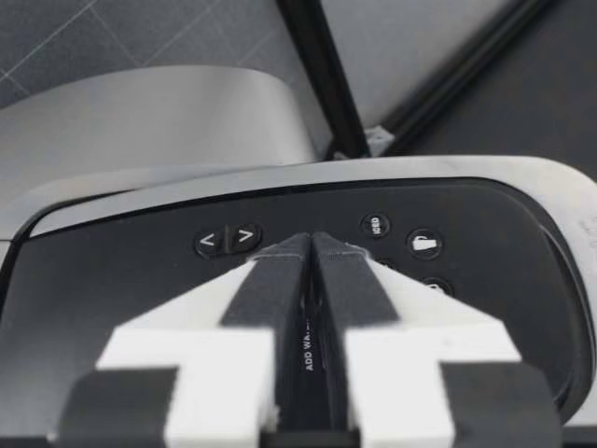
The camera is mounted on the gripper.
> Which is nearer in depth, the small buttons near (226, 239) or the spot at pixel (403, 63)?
The small buttons near (226, 239)
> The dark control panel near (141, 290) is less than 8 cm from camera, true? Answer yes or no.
No
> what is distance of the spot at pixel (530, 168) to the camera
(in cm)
18.4 cm
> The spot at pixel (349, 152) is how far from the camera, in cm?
48.2 cm
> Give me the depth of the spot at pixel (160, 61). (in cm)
32.3 cm
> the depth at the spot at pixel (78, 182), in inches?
8.2 in
